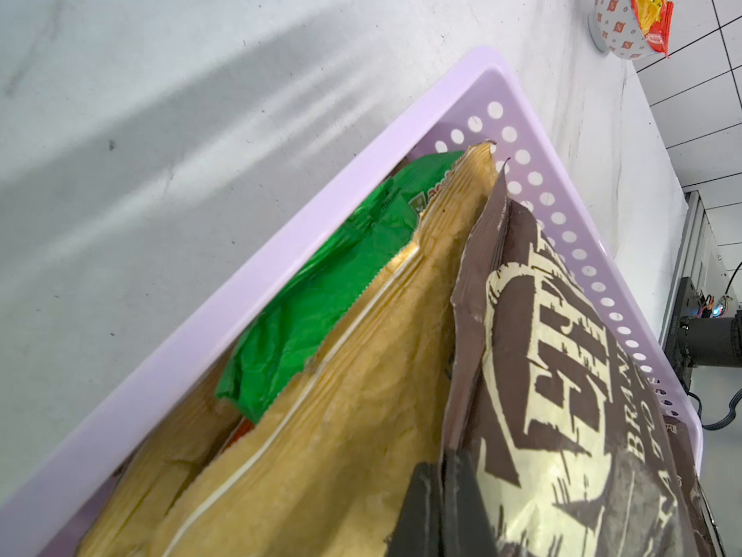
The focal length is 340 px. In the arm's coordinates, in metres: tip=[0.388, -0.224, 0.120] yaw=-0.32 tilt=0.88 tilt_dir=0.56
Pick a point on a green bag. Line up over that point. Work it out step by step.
Green bag: pixel (278, 345)
Going straight down, the gripper lands at: (391, 458)
Error right in the picture ~ -0.031 m
Error up in the picture ~ 0.033 m
Picture right, in the arm's axes = (cos(yaw), sin(yaw)) = (cos(-0.32), sin(-0.32)) = (0.949, -0.315)
Picture up, in the arm's axes = (-sin(yaw), cos(yaw)) = (0.315, 0.949)
Move = error right * picture right + error up * picture up = -0.031 * (0.949, -0.315) + 0.033 * (0.315, 0.949) = (-0.019, 0.041) m
New position = tip + move = (0.388, -0.224) + (-0.019, 0.041) = (0.369, -0.183) m
Length of the move = sqrt((-0.019)**2 + 0.041**2) = 0.045 m
Lined up before moving (within 0.02 m)? 0.045 >= 0.02, so no
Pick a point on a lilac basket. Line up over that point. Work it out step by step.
Lilac basket: pixel (475, 108)
Going straight down, the gripper lands at: (391, 458)
Error right in the picture ~ 0.067 m
Error up in the picture ~ 0.153 m
Picture right, in the arm's axes = (cos(yaw), sin(yaw)) = (cos(-0.32), sin(-0.32)) = (0.949, -0.315)
Picture up, in the arm's axes = (-sin(yaw), cos(yaw)) = (0.315, 0.949)
Move = error right * picture right + error up * picture up = 0.067 * (0.949, -0.315) + 0.153 * (0.315, 0.949) = (0.112, 0.124) m
New position = tip + move = (0.388, -0.224) + (0.112, 0.124) = (0.500, -0.100) m
Length of the move = sqrt(0.112**2 + 0.124**2) = 0.167 m
Lined up before moving (within 0.02 m)? 0.167 >= 0.02, so no
